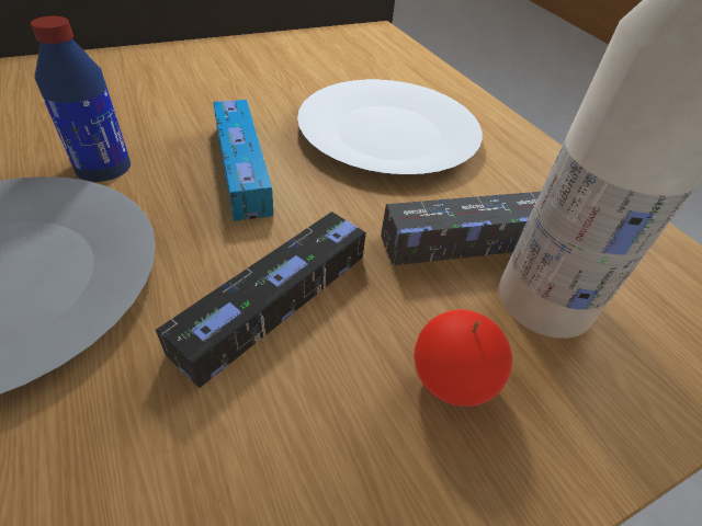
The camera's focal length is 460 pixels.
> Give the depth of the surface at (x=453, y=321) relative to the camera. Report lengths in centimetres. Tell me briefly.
Measured from the camera, the surface at (x=453, y=321) is 32.3 cm away.
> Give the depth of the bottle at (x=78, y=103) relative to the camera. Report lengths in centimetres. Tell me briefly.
Measured from the camera, the bottle at (x=78, y=103) is 43.9 cm away.
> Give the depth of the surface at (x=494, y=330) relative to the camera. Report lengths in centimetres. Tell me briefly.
Measured from the camera, the surface at (x=494, y=330) is 32.2 cm away.
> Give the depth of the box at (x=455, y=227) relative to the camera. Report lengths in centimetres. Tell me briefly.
Measured from the camera, the box at (x=455, y=227) is 42.6 cm away.
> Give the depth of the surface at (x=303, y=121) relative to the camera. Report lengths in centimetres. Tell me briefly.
Measured from the camera, the surface at (x=303, y=121) is 58.8 cm away.
